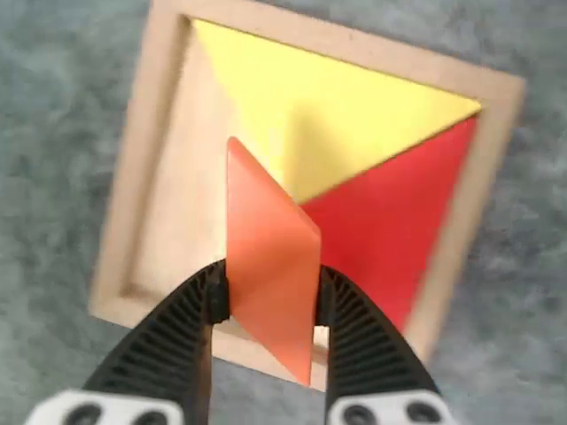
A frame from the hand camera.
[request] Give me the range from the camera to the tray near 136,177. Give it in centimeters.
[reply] Approximately 14.5 cm
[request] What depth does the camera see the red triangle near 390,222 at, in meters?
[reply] Approximately 0.136 m
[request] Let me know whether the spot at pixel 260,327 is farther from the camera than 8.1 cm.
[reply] Yes
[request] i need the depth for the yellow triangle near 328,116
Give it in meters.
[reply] Approximately 0.134 m
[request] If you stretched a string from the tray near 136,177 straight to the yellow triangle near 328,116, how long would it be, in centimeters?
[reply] Approximately 7.2 cm
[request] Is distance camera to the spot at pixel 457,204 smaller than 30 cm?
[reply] Yes
